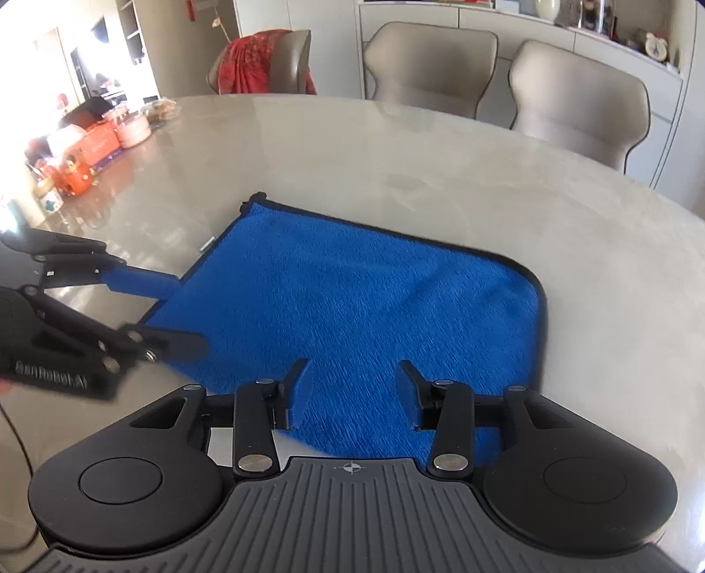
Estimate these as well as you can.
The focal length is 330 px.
1. Work out how far the surface at <255, 350> is from the red cloth @ <260, 61>. (Unit: centimeters) Reply in plain English.
115.6cm or so.
2. Along the viewing direction, how far away is the red cloth @ <260, 61>? (Unit: centimeters) Reply in plain English.
92.7cm from the camera.
3. Guess how far the surface at <180, 241> is from the lens. (Unit: centimeters) Reply in plain English.
The surface at <180, 241> sits about 29.9cm away.
4. how about the surface at <270, 91>, is it farther than 150cm from the camera
No
